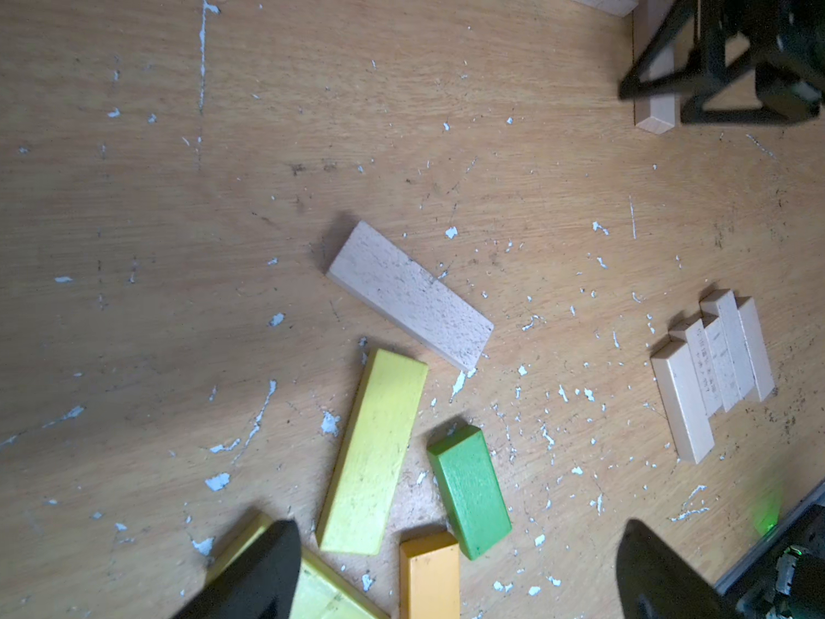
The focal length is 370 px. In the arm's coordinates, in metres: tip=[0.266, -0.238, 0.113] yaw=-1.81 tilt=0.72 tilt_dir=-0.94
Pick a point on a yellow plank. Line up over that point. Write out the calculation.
Yellow plank: at (372, 451)
Where the gripper would land: (357, 456)
Error right in the image ≈ 0.008 m
Error up in the image ≈ 0.002 m
Image right, in the arm's axes = (cos(yaw), sin(yaw)) = (cos(-1.81), sin(-1.81)) = (-0.237, -0.972)
Image up, in the arm's axes = (-sin(yaw), cos(yaw)) = (0.972, -0.237)
Move = error right · image right + error up · image up = 0.008 · (-0.237, -0.972) + 0.002 · (0.972, -0.237) = (0.000, -0.008) m
New position = tip + move = (0.266, -0.238) + (0.000, -0.008) = (0.266, -0.246) m
Length of the move = √(0.000² + (-0.008)²) = 0.008 m
Already lined up (within 0.02 m)? 0.008 < 0.02, so yes
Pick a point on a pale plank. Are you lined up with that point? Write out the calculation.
Pale plank: at (410, 295)
Where the gripper would land: (357, 456)
Error right in the image ≈ 0.026 m
Error up in the image ≈ 0.072 m
Image right, in the arm's axes = (cos(yaw), sin(yaw)) = (cos(-1.81), sin(-1.81)) = (-0.237, -0.972)
Image up, in the arm's axes = (-sin(yaw), cos(yaw)) = (0.972, -0.237)
Move = error right · image right + error up · image up = 0.026 · (-0.237, -0.972) + 0.072 · (0.972, -0.237) = (0.064, -0.042) m
New position = tip + move = (0.266, -0.238) + (0.064, -0.042) = (0.330, -0.280) m
Length of the move = √(0.064² + (-0.042)²) = 0.077 m
Lined up (within 0.02 m)? 0.077 ≥ 0.02, so no
